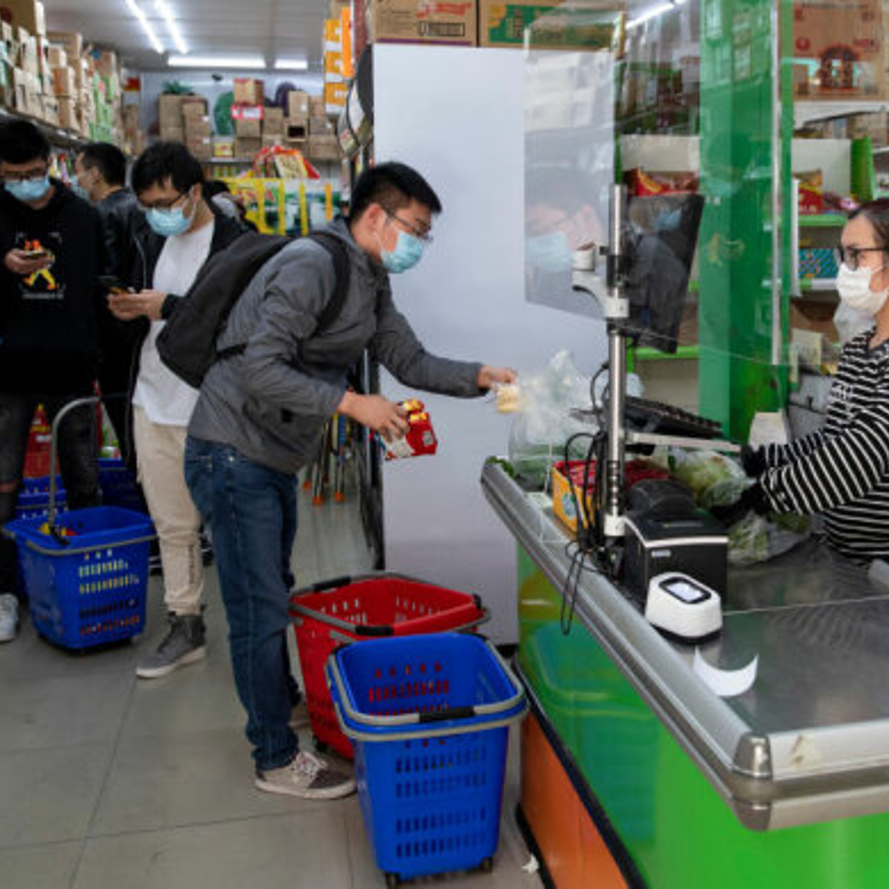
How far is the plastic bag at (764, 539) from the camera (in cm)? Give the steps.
Edge pixels: (728, 553), (810, 532)
True size ≈ 17.5 cm
Apparent size = √((810 − 728)² + (553 − 532)²) = 85 px
Focal length ≈ 1190 px
Distance = focal length × true size / apparent size = 1190 × 17.5 / 85 = 245.0 cm
